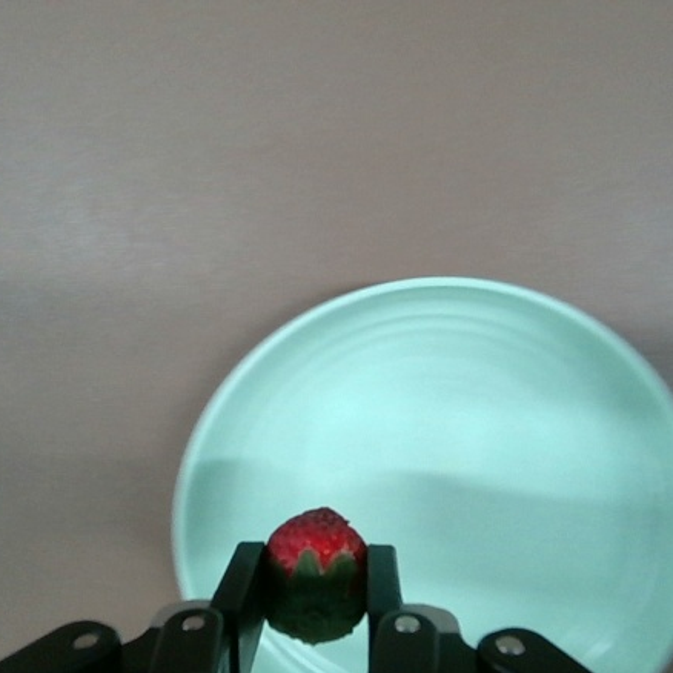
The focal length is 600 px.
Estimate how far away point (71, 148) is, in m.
0.232
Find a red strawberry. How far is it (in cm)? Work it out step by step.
Location: (317, 550)
Opposite edges: (314, 510), (314, 644)
Size in the image = 644 - 510 = 134 px
Actual size ≈ 3.2 cm
Distance = focal length × actual size / size in the image = 600 × 3.2 / 134 = 14.3 cm
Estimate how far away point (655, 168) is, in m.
0.226
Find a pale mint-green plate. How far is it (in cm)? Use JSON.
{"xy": [501, 446], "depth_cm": 23.8}
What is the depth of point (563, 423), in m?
0.234
